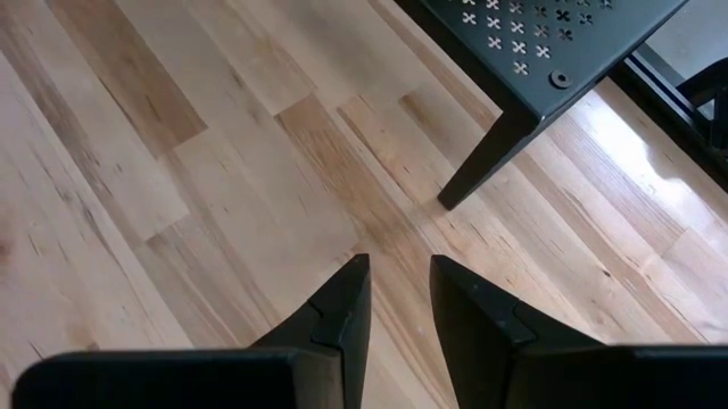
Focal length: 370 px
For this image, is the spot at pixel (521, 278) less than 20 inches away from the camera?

Yes.

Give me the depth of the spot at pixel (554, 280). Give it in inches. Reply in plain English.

Roughly 10.9 inches.

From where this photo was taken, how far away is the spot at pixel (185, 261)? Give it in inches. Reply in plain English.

Maybe 9.8 inches.

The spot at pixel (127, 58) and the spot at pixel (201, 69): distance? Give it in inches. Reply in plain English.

They're about 2.3 inches apart.

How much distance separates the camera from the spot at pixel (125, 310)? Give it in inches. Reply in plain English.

Roughly 9.2 inches from the viewpoint.

